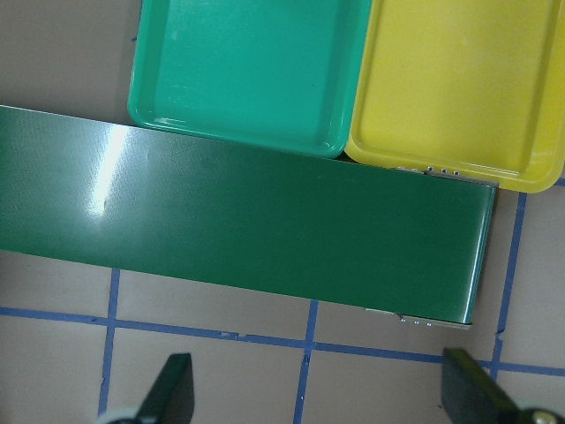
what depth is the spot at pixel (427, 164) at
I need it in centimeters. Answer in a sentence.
The spot at pixel (427, 164) is at a depth of 47.0cm.
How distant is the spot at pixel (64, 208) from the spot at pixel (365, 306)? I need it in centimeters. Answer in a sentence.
A string stretched from the spot at pixel (365, 306) to the spot at pixel (64, 208) would measure 32.9cm.
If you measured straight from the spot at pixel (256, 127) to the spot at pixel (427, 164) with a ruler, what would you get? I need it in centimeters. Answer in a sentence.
The Euclidean distance from the spot at pixel (256, 127) to the spot at pixel (427, 164) measures 20.3cm.
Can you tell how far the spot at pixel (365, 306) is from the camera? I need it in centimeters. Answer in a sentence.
The estimated depth of the spot at pixel (365, 306) from the camera is 43.4cm.
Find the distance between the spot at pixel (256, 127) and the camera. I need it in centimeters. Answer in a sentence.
Judging by eye, the spot at pixel (256, 127) is 48.7cm from the camera.
